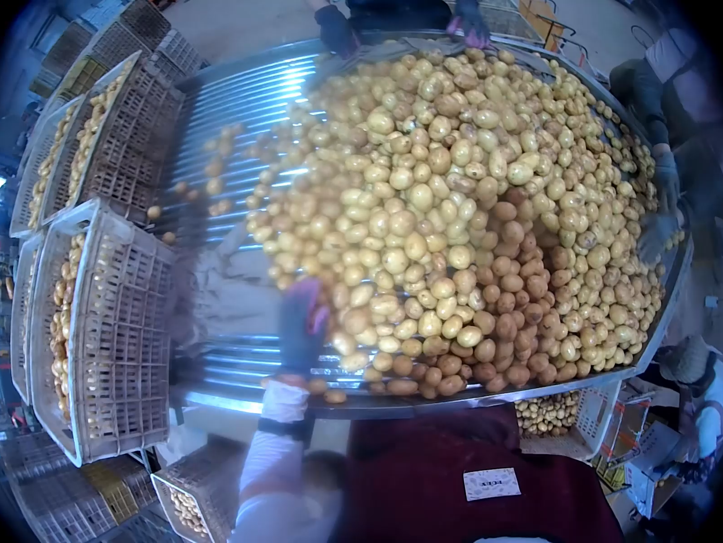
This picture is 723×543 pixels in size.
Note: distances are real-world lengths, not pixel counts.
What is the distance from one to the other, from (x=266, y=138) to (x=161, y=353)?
56.9 cm

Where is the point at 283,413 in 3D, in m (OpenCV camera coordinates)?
(-0.120, 0.219, 0.378)

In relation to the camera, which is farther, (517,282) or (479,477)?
(517,282)

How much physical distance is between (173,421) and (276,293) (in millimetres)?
592

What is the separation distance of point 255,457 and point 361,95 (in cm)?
69.1

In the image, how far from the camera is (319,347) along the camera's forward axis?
1.477 ft

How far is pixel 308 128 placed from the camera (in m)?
0.578

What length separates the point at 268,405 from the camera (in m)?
0.392

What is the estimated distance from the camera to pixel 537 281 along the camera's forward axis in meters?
0.451

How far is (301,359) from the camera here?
0.435 m

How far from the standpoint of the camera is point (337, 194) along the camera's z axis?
51.2 cm

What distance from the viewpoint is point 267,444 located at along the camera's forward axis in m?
0.346

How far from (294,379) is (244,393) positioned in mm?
229

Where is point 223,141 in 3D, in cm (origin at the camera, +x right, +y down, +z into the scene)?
(-35.1, -33.5, 59.2)

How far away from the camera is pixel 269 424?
37.1 cm

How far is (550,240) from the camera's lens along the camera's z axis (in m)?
0.469

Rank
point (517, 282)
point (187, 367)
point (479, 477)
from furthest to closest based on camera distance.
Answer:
point (187, 367), point (517, 282), point (479, 477)

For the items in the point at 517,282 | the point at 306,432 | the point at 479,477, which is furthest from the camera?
the point at 517,282

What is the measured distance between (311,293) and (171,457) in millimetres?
2159

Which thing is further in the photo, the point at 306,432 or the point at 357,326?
the point at 357,326

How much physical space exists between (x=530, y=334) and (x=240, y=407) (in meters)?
0.603

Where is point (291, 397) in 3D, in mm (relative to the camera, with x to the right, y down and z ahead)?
(-108, 194, 389)

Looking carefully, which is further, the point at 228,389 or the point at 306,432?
the point at 228,389
